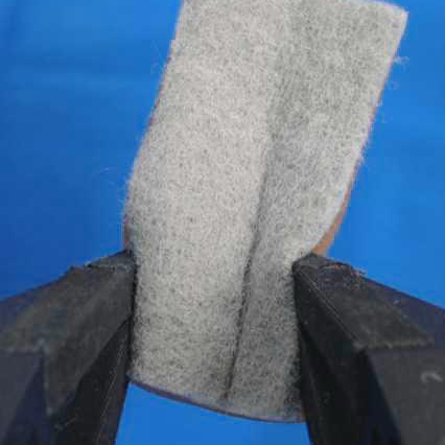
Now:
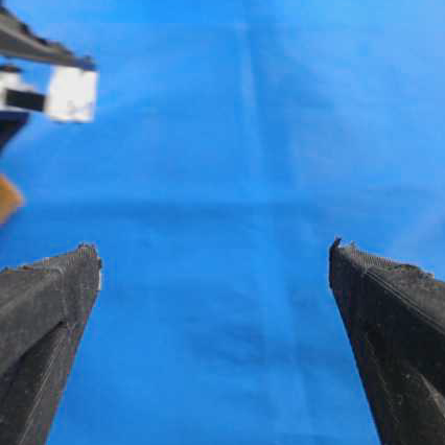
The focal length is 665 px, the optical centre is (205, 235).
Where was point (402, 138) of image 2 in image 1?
out of view
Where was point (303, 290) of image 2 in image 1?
out of view
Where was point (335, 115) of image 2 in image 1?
out of view
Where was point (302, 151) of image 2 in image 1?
out of view
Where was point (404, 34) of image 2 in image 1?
out of view
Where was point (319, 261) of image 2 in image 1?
out of view
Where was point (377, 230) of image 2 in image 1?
out of view
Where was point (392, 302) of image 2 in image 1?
on the gripper
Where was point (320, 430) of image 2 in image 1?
out of view
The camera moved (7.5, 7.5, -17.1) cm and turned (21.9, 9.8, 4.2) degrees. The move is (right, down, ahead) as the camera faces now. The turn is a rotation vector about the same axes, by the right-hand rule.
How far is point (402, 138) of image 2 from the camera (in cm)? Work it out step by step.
In image 1: out of view, so can't triangulate
Depth by eye ≈ 47.5 cm
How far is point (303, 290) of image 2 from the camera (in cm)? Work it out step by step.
In image 1: out of view, so can't triangulate
Depth by eye ≈ 39.9 cm
